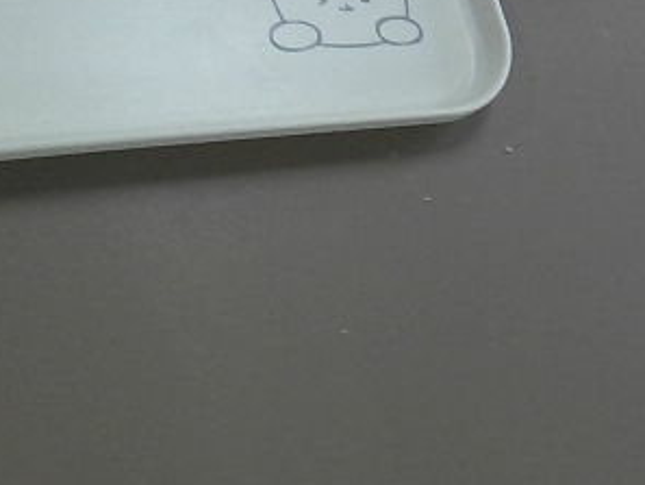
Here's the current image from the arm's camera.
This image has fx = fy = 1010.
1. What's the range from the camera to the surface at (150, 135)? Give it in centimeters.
Its depth is about 31.8 cm.
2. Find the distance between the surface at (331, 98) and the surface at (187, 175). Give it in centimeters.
Around 6.0 cm, point to point.
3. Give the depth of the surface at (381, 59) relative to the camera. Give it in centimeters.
Roughly 36.9 cm from the viewpoint.
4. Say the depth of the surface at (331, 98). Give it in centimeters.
35.6 cm or so.
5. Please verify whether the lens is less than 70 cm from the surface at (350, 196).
yes
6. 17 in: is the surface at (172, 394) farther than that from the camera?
no
